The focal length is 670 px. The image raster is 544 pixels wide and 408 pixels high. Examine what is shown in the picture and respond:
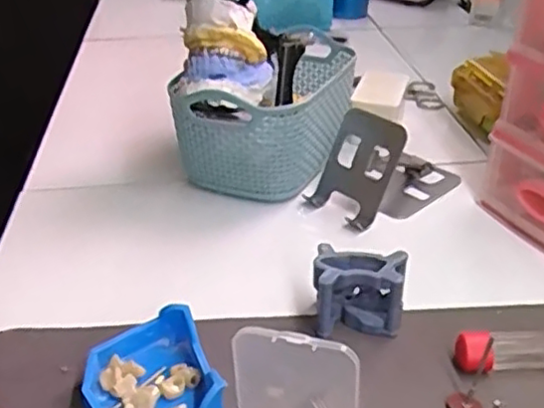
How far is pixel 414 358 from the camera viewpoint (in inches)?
14.99

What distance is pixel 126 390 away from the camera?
0.35m

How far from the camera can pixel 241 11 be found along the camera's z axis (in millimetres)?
507

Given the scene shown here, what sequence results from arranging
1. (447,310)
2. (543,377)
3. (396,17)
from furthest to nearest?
(396,17), (447,310), (543,377)

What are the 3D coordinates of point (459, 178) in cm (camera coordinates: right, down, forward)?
(15.8, -2.1, 56.4)

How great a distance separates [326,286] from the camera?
1.237ft

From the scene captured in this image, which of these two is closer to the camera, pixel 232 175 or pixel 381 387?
pixel 381 387

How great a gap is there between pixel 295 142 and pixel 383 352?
18.2cm

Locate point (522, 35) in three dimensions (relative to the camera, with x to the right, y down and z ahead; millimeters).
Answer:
(169, -114, 453)

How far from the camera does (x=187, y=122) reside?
0.51 meters

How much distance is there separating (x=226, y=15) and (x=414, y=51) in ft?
2.14

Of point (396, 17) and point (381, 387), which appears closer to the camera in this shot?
point (381, 387)

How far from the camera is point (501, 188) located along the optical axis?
1.696 ft

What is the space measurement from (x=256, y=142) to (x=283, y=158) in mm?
26

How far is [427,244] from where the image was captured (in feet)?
1.68

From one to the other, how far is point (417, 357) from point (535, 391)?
0.209 feet

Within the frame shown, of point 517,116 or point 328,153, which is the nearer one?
point 517,116

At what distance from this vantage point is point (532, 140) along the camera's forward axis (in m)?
0.48

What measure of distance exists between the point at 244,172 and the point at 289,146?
41 mm

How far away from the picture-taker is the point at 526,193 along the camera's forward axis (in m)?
0.47

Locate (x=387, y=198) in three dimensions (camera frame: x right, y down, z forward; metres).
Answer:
(0.096, -0.005, 0.559)

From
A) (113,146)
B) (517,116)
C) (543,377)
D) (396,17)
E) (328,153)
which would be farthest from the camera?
(396,17)

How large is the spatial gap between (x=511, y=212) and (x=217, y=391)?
281 mm
